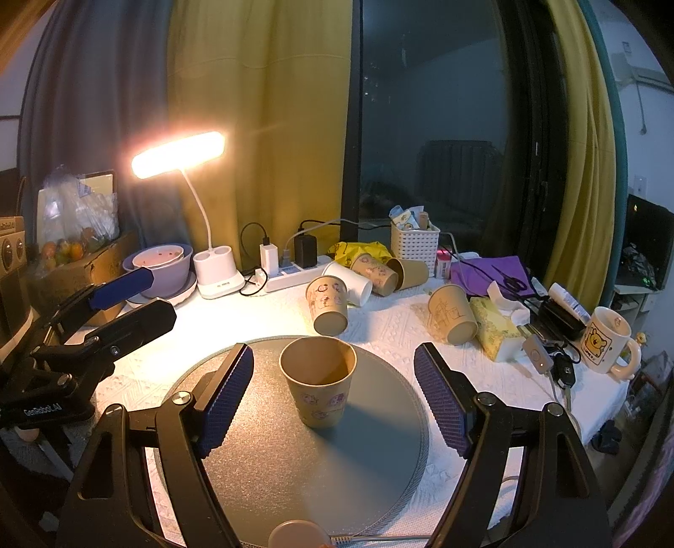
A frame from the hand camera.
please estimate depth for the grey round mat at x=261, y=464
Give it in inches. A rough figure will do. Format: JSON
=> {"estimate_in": 8}
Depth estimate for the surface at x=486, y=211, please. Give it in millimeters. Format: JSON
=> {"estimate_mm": 968}
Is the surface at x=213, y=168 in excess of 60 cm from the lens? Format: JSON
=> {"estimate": false}
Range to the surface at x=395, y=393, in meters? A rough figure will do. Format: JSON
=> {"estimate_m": 0.29}
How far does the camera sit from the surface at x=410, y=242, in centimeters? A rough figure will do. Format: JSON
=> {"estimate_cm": 56}
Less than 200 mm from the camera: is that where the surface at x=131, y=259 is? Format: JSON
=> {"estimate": false}
